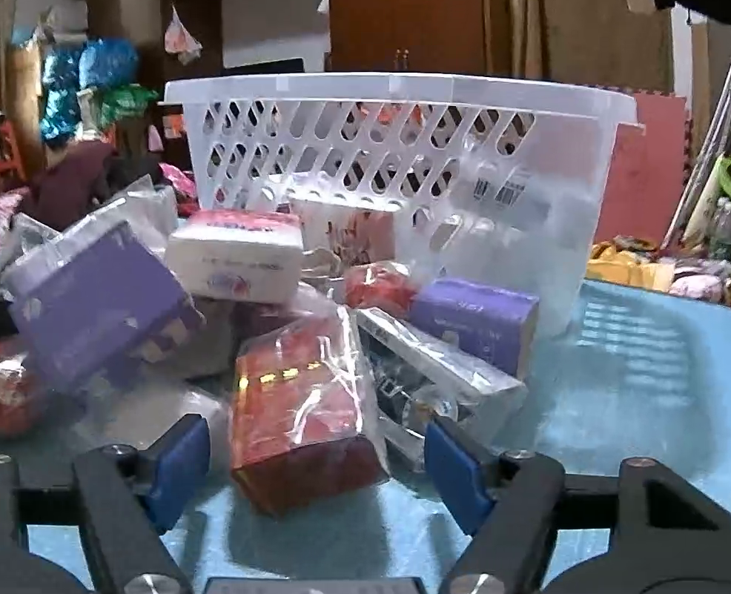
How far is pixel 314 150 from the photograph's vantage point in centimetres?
26.7

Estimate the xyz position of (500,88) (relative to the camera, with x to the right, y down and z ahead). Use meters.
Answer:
(0.056, -0.085, 0.212)

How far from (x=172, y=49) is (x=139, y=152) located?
66.7 cm

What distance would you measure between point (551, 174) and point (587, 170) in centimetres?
1.8

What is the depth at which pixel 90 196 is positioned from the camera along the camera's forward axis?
3.899ft

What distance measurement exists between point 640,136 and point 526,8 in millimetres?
828

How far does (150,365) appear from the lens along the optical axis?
182mm

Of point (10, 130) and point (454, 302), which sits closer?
point (454, 302)

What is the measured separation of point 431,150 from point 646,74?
2.728m

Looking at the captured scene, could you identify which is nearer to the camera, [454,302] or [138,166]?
[454,302]

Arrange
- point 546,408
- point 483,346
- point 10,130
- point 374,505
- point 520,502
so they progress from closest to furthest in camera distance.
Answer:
point 520,502 → point 374,505 → point 483,346 → point 546,408 → point 10,130

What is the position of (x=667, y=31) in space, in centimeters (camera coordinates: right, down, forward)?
(152.5, -129.8, 222.2)

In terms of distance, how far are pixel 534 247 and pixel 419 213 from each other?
56mm

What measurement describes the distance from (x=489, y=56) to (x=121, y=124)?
204.6 cm

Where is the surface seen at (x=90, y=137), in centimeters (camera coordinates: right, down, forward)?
(-158.7, -93.4, 284.4)

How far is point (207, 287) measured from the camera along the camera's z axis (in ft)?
0.610

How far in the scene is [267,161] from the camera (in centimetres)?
28.6

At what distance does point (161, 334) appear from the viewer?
0.179m

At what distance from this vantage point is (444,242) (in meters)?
0.257

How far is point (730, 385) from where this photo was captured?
0.236 meters

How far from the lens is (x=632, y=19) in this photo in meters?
2.280

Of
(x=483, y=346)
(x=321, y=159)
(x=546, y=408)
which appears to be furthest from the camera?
(x=321, y=159)
